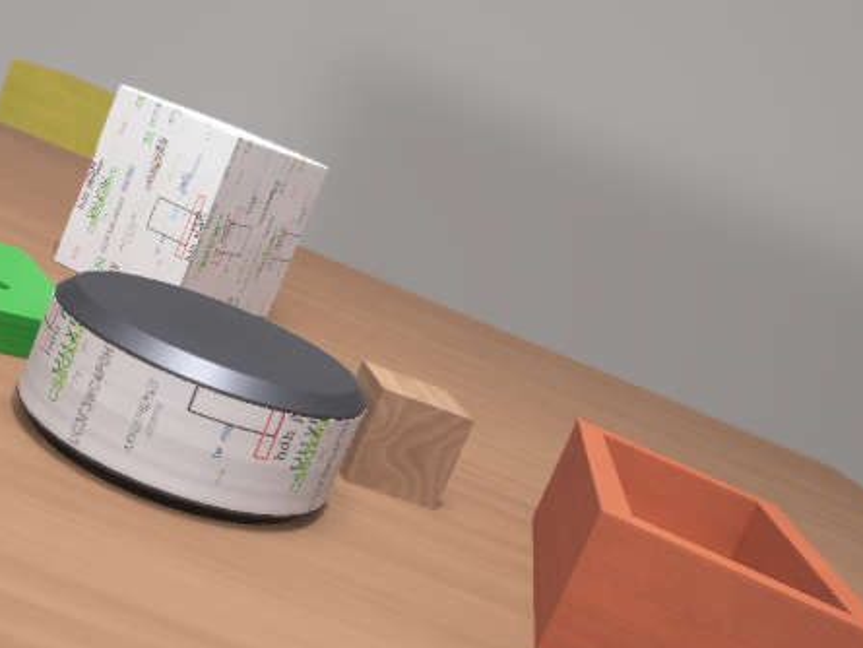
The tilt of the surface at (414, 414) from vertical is 0°.
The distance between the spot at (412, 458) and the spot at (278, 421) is 3.4 in.
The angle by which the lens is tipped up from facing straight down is 83°.
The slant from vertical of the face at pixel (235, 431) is 0°.
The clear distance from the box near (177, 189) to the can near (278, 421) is 4.2 in.
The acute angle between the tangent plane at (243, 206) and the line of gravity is 0°.
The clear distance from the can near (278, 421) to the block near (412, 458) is 0.6 in.
